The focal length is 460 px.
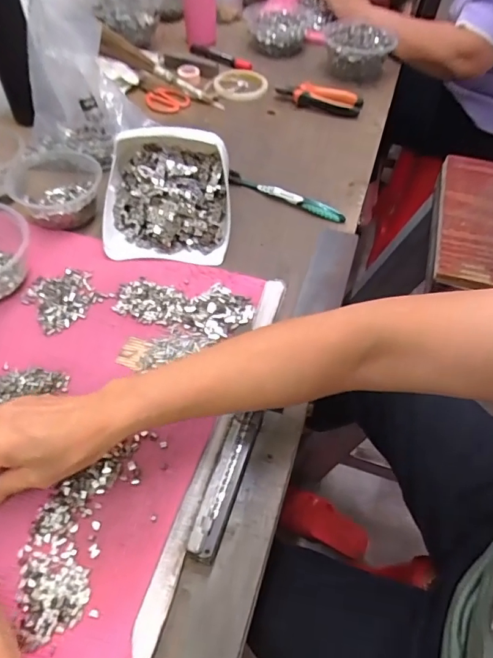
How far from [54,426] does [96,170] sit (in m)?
0.380

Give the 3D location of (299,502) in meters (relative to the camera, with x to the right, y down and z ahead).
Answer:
(0.119, 0.392, 1.045)

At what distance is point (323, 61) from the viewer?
0.908 m

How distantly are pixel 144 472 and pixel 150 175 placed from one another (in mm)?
356

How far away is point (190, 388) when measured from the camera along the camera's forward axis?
0.357 m

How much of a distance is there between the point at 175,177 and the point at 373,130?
1.256 ft

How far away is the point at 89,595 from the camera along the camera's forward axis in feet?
1.120

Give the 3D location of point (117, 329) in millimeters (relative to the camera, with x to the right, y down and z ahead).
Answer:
(-137, 0, 492)

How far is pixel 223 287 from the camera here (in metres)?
0.525

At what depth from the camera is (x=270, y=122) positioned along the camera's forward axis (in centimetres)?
78.4

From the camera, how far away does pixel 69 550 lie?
14.14 inches

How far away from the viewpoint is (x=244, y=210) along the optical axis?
0.631m

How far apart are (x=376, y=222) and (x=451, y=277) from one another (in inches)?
39.56

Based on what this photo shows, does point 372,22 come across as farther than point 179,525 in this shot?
Yes

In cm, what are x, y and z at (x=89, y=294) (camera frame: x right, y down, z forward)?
(-17.5, -3.9, 51.6)

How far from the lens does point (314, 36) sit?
97.2 cm

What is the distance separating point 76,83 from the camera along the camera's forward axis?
1.903ft

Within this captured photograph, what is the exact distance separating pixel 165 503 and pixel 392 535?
80.2 cm

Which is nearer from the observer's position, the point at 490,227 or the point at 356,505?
the point at 490,227

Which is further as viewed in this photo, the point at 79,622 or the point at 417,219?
the point at 417,219

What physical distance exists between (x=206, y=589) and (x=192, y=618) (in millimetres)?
22

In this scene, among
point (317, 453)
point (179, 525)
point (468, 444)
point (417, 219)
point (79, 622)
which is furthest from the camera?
point (317, 453)

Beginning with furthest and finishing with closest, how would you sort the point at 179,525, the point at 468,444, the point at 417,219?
the point at 417,219
the point at 468,444
the point at 179,525
